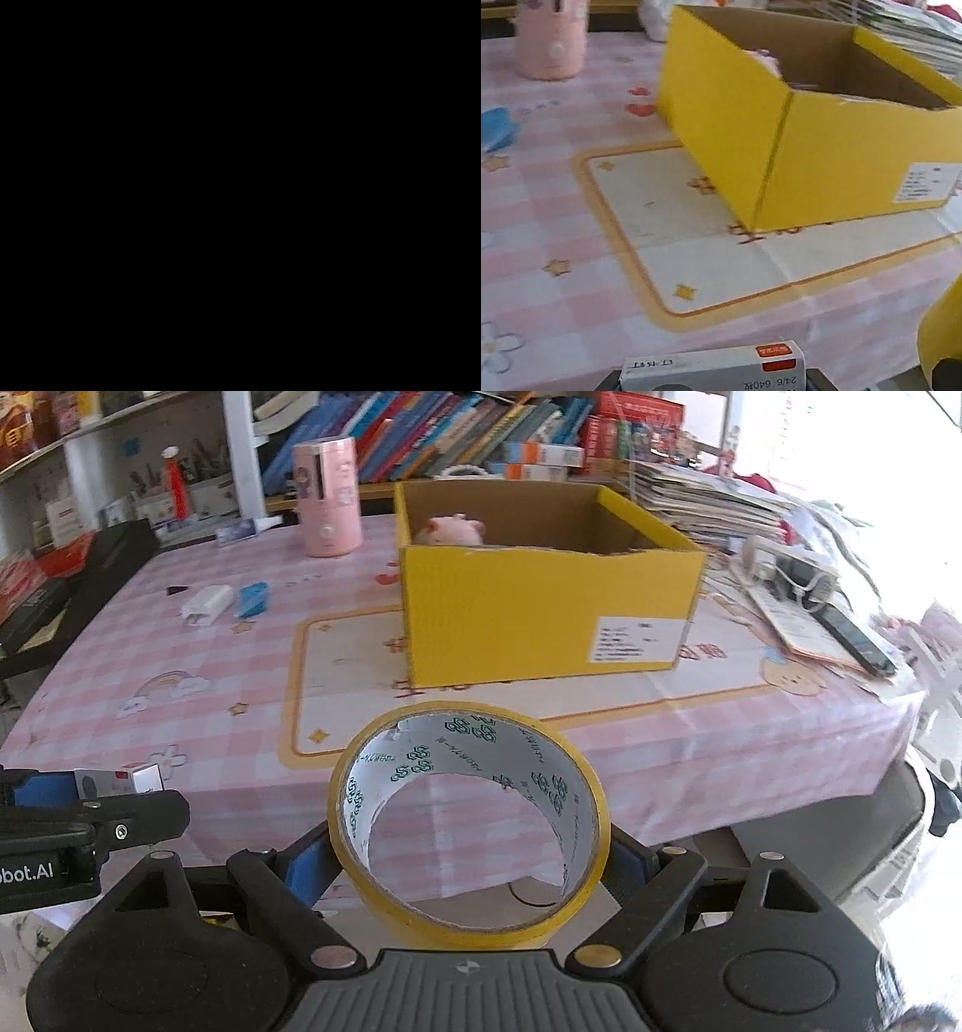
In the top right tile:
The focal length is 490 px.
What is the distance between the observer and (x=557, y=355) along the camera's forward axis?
253 millimetres

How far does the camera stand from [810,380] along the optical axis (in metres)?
0.125

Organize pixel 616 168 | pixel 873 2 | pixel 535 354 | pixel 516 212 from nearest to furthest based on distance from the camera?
1. pixel 535 354
2. pixel 516 212
3. pixel 616 168
4. pixel 873 2

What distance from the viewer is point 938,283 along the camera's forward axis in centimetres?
38.6

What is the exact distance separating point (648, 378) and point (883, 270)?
0.288 metres

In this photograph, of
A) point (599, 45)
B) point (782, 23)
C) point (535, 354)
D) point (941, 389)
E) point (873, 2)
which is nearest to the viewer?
point (941, 389)

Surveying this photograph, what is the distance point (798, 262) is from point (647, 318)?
12.6cm

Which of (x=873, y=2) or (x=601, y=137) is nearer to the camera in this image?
(x=601, y=137)

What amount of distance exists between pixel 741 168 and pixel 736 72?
7.4cm

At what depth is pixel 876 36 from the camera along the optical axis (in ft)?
1.773

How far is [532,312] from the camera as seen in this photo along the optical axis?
0.275 m

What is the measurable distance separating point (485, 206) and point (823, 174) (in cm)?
25.5

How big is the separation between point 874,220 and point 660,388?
0.342 metres

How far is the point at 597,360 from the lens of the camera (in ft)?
0.840

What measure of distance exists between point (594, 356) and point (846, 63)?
47.1 cm

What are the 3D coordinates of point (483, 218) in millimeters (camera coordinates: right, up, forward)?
(-174, -13, 334)

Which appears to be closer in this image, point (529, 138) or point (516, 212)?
point (516, 212)

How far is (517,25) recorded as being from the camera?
20.63 inches

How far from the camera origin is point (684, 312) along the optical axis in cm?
29.8

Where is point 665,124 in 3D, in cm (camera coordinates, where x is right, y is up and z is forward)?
(-5.8, 7.4, 50.3)

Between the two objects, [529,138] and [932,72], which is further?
[932,72]

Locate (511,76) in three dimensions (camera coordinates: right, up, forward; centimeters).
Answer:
(-24.9, 14.9, 54.7)

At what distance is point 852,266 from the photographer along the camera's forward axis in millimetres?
368
